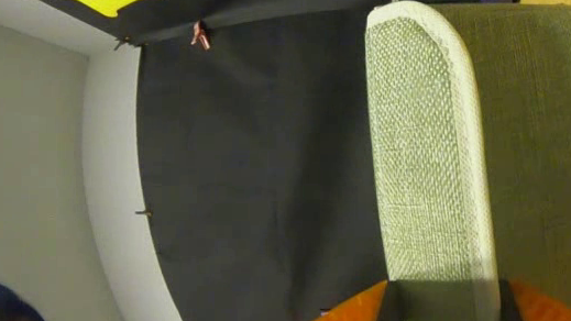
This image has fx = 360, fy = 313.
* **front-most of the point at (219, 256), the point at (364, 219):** the point at (364, 219)
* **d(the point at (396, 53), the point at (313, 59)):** 100.6 centimeters
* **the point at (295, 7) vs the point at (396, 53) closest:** the point at (396, 53)
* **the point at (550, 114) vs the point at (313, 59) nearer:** the point at (550, 114)
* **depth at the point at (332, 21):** 105.7 centimeters
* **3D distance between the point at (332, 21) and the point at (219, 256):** 97.5 centimeters
